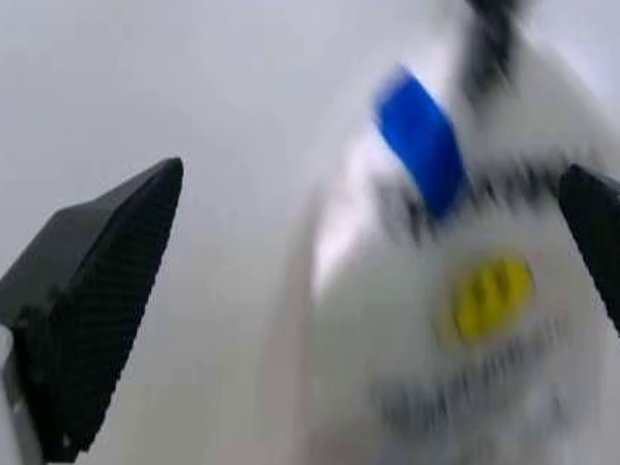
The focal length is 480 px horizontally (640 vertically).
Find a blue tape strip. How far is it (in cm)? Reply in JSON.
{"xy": [416, 128], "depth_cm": 40.0}
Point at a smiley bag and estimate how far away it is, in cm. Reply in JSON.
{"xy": [459, 324], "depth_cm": 44.4}
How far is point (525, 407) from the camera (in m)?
0.504
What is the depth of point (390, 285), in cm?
39.7
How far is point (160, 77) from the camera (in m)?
0.364
